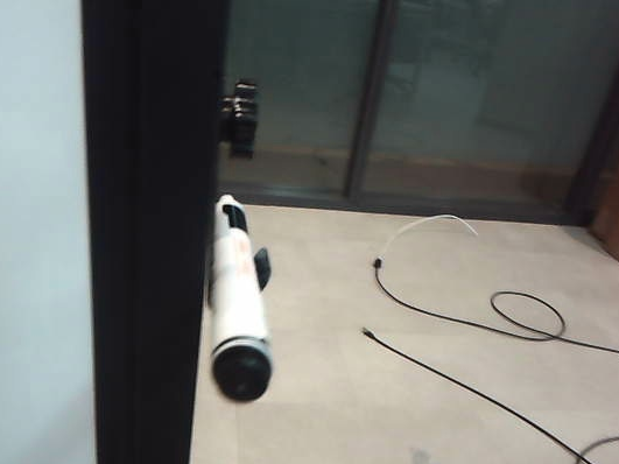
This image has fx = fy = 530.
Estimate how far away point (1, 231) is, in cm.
16.5
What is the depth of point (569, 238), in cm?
244.5
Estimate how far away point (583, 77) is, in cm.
220.3
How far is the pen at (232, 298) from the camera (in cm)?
16.0
